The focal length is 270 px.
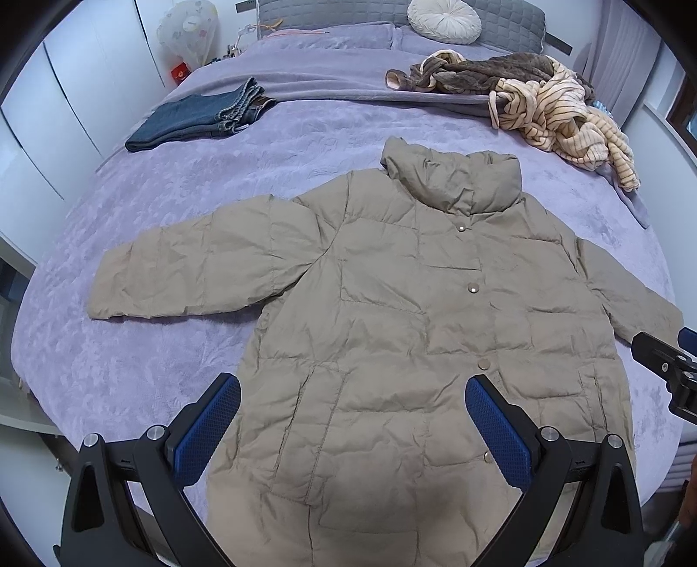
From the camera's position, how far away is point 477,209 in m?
0.36

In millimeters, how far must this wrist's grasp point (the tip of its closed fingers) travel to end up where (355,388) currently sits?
145

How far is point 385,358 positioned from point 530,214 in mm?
331

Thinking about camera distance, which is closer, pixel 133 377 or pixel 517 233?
pixel 133 377

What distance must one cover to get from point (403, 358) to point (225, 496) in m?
0.25

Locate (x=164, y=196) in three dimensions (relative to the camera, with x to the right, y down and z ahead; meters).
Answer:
(-0.364, -0.197, 0.406)

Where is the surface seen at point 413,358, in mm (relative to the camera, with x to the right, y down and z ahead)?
(66, 65, 274)

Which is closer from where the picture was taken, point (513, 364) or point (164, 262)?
point (513, 364)

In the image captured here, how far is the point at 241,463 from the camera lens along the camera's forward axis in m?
0.22

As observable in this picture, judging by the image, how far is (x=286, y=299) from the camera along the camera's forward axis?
1.010 feet

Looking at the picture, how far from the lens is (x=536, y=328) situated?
283 millimetres

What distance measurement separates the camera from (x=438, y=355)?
27.6cm

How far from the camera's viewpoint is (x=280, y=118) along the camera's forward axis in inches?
20.22

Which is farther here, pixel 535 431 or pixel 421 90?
pixel 421 90

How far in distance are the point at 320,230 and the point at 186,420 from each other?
308 millimetres

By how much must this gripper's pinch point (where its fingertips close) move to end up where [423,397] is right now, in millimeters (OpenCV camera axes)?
(74, 67, 122)

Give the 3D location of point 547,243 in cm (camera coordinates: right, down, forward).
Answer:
(31.1, -8.5, 33.5)

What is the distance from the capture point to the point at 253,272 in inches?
12.35

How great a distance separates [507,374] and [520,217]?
0.817 feet

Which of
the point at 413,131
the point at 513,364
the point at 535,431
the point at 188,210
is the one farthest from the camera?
the point at 413,131

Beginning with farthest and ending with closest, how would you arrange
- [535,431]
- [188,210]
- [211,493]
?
[188,210] > [211,493] > [535,431]

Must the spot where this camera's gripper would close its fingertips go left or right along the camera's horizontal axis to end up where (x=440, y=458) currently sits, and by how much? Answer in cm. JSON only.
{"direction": "right", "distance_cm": 8.9}

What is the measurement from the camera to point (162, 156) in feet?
1.53

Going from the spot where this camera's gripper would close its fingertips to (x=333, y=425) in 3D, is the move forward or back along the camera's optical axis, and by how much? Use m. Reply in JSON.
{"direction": "forward", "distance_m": 0.115}

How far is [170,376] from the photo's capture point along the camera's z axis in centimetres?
27.9

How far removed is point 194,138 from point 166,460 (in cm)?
70.8

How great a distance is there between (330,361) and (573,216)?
547 millimetres
